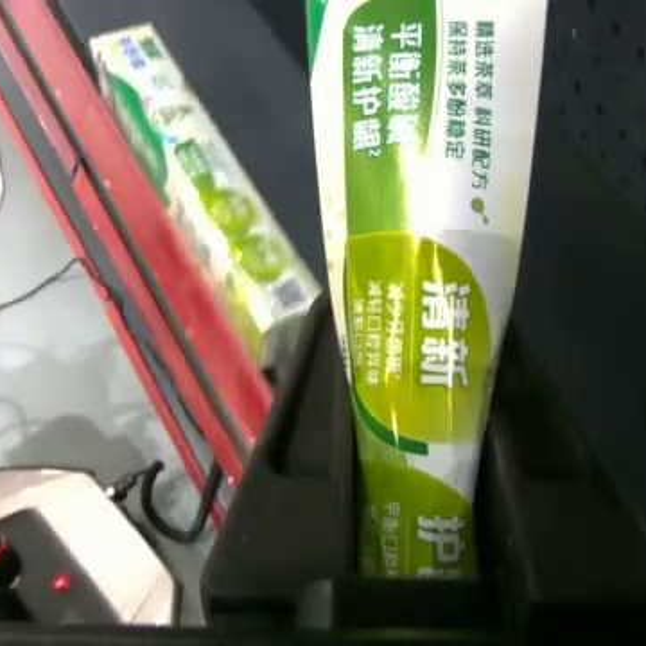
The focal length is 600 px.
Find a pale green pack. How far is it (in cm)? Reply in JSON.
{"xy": [252, 262], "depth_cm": 30.6}
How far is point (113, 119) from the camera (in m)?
0.389
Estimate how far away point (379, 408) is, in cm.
8.7
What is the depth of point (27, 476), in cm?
92.9
